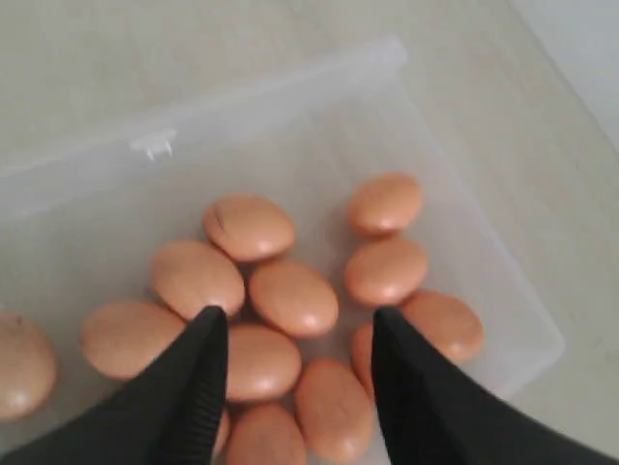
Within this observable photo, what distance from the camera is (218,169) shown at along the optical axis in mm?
339

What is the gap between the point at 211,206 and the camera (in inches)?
11.85

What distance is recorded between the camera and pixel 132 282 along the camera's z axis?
0.296 meters

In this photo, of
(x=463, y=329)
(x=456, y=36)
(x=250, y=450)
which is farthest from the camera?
(x=456, y=36)

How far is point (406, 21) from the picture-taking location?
456 millimetres

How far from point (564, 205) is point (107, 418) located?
1.434ft

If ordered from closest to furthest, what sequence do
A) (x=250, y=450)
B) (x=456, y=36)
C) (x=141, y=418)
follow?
(x=141, y=418) → (x=250, y=450) → (x=456, y=36)

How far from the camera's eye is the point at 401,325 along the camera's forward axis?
0.104 meters

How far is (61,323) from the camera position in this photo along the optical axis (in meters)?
0.277

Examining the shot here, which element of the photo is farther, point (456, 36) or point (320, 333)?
point (456, 36)

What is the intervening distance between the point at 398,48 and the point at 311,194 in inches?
7.07

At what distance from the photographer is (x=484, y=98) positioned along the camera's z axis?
1.466 feet

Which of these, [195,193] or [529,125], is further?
[529,125]

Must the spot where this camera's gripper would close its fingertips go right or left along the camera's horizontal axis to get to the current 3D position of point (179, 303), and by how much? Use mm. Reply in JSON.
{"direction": "left", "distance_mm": 69}

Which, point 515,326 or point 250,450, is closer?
point 250,450

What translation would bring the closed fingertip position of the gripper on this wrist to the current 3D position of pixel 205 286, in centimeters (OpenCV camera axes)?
(-5.5, 0.8, 14.0)

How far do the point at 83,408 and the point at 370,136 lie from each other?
274 millimetres

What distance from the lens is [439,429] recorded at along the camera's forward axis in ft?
0.224

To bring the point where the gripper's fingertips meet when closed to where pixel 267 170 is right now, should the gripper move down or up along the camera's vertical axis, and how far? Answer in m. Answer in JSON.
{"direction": "up", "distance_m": 0.063}

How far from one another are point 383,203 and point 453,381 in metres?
0.240

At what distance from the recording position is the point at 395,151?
39.0 centimetres

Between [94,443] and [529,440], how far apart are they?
5.8 centimetres

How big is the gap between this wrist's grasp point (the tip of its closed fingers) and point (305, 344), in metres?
0.193

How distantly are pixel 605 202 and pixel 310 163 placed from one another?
0.282 metres

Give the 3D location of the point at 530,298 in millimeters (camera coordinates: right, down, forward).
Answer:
(174, 68, 376)

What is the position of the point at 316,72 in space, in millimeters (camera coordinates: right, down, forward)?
(7, -117, 399)

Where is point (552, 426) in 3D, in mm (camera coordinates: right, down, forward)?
(173, 152, 341)
